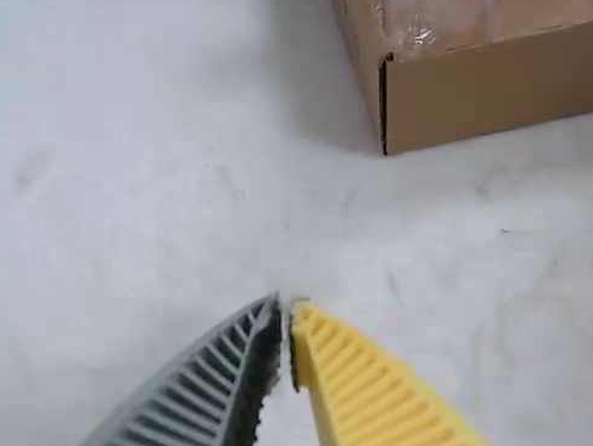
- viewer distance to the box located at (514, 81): 202 mm
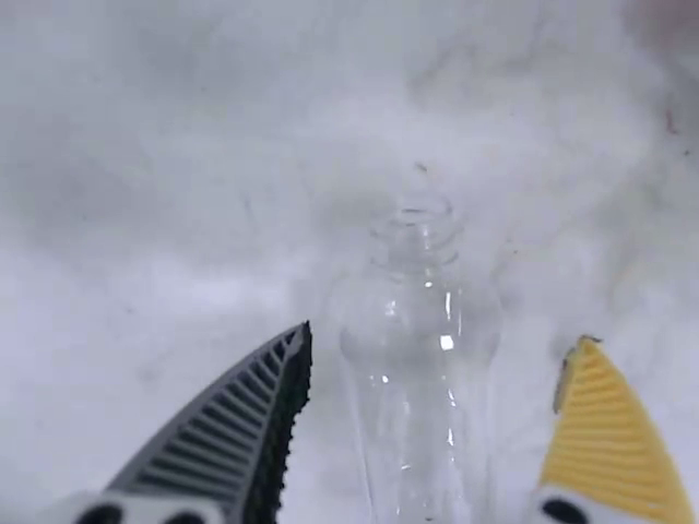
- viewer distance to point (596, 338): 155 mm
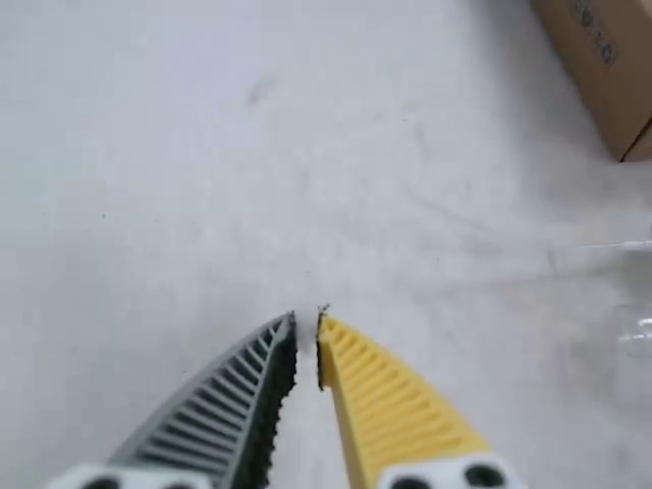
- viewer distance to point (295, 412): 164 mm
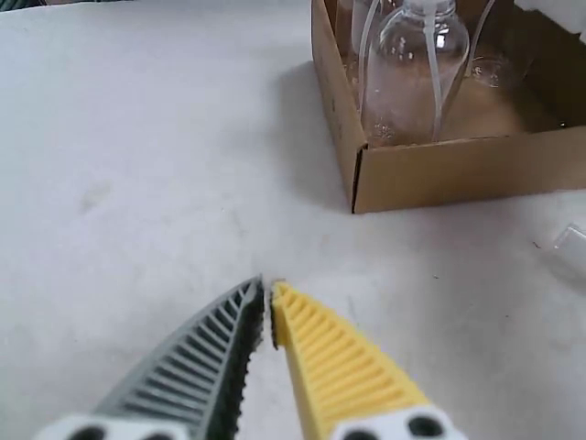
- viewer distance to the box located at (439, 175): 218 mm
